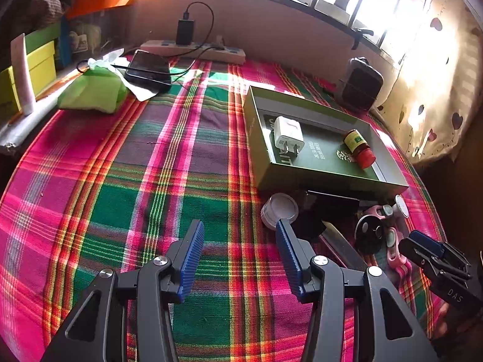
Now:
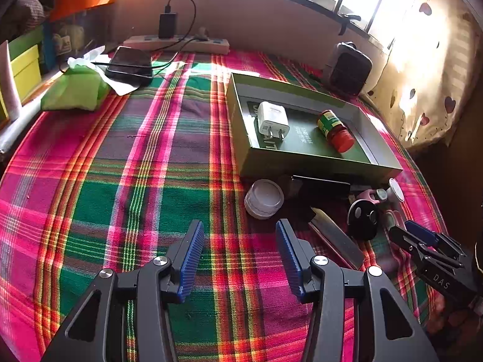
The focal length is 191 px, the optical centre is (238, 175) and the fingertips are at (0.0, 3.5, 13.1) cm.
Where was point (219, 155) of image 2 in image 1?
[237, 167]
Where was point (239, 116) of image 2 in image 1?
[258, 130]
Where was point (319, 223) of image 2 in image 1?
[328, 236]
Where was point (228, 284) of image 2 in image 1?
[243, 290]
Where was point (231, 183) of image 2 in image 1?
[249, 195]
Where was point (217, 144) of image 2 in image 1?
[236, 156]
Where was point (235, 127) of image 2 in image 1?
[253, 140]
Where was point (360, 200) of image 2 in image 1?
[367, 216]
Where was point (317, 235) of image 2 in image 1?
[327, 247]
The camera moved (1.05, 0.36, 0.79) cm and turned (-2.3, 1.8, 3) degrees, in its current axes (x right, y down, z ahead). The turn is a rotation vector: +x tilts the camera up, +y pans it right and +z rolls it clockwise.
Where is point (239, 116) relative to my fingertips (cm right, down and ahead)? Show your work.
Same point in image 1: (258, 130)
Lens distortion: small
Without the rotation = (258, 130) rotated by (2.3, -1.8, -3) degrees = (250, 121)
Parallax in x = 250 − 239 = 11 px
Pixels from centre = 250 − 238 = 12 px
Depth = (focal length × move right − pixels from centre × move ahead) ÷ parallax = (191 × 1.05 − 12 × 0.79) ÷ 11 = (200.55 − 9.48) ÷ 11 = 191.07 ÷ 11 = 17.4 cm
Right of the camera ≈ 0.1 cm
Down from the camera ≈ -5.6 cm
From the fingertips = (right, down, depth) − fingertips = (0.1, -5.6, 17.4) − (0.0, 3.5, 13.1) = (0.1, -9.1, 4.3) cm
Between the fingers? no
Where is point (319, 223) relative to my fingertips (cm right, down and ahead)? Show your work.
Same point in image 1: (328, 236)
Lens distortion: too large to triangulate
Depth by eye ≈ 14.6 cm
Right of the camera ≈ 6.7 cm
Down from the camera ≈ 4.1 cm
From the fingertips = (right, down, depth) − fingertips = (6.7, 4.1, 14.6) − (0.0, 3.5, 13.1) = (6.7, 0.6, 1.5) cm
Between the fingers? no
